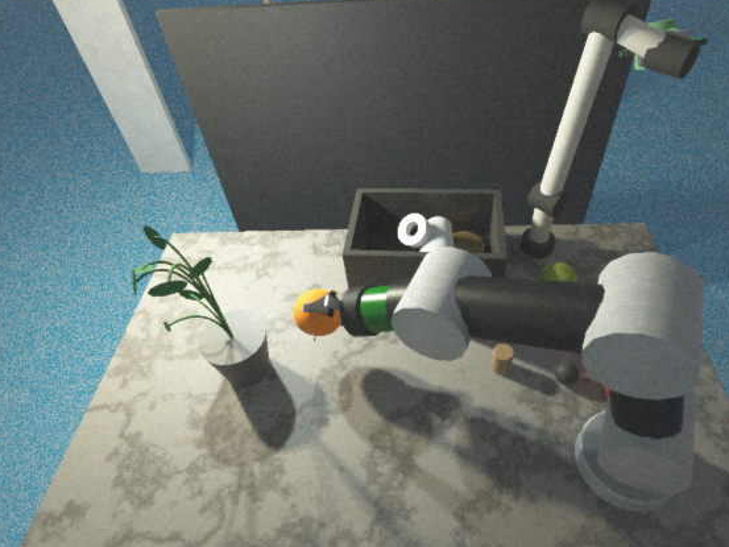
Where along the depth axis is the cylinder at <502, 359>, counting from the camera? Tell me briefly.
Answer: Maybe 31.9 inches.
Please report the distance between the lens and the ball at <567, 373>. Answer in a sentence.
Answer: The depth is 31.2 inches.
Measured from the camera, is the surface at <368, 215> farther than the surface at <459, 372>?
Answer: yep
Please report the distance between the lens and the surface at <400, 231>. Answer in a sentence.
Answer: It's 38.9 inches away.
